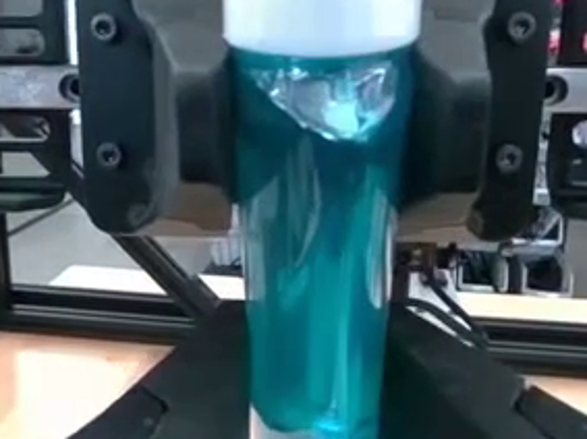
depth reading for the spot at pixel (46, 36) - 0.15 m
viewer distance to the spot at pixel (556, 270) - 2.23 m
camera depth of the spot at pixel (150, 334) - 0.60 m
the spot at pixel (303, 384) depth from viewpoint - 0.09 m
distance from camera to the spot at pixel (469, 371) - 0.08 m
